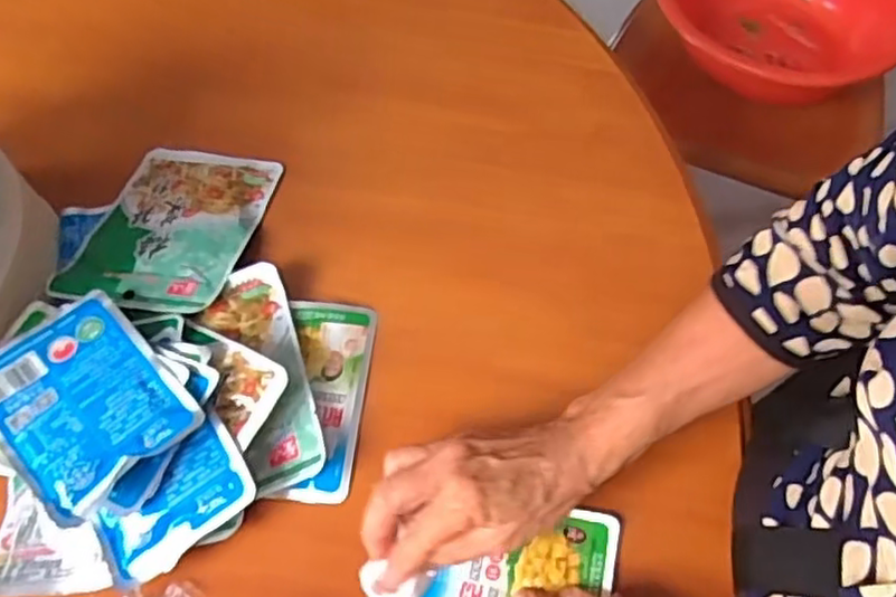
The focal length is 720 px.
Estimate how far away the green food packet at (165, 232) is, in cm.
52.7
